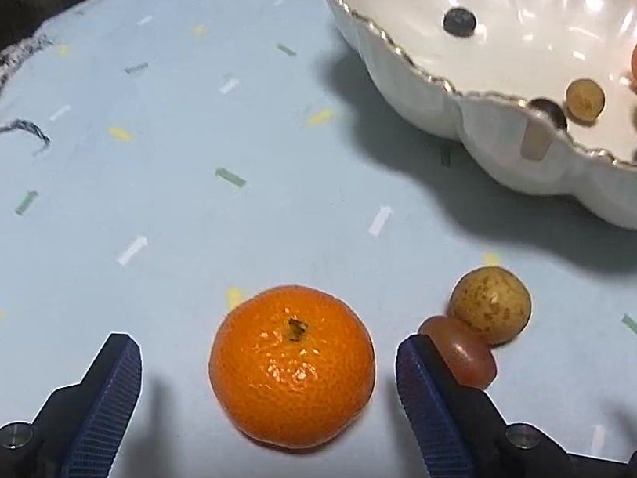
Suppose the blueberry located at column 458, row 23 is to be moved into the dimpled orange located at column 293, row 355's column of the photo. Is the needed shift toward the left?
Yes

If I put my fingers on the right side of the blueberry, from the camera's view, are they between the blueberry and the dimpled orange located at column 293, row 355?
No

Pushing the white scalloped bowl located at column 558, row 12 from its left side in the image, would it travel toward the edge or the middle of the photo?
The edge

